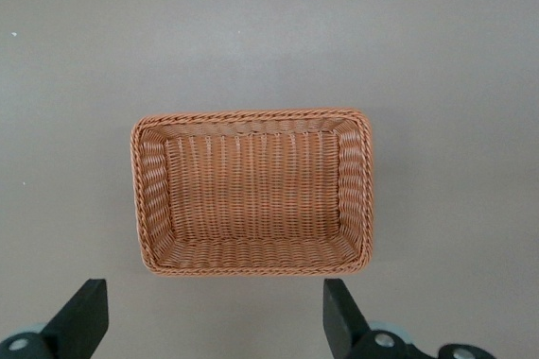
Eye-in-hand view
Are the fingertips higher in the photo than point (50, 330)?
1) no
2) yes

2

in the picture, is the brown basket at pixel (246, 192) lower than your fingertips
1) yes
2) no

2

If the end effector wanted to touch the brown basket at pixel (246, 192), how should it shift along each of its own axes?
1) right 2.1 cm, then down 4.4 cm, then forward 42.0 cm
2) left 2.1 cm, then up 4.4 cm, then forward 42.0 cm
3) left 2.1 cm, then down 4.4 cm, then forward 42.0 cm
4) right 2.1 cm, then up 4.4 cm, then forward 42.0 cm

1

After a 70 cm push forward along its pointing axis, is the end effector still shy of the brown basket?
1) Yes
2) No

2

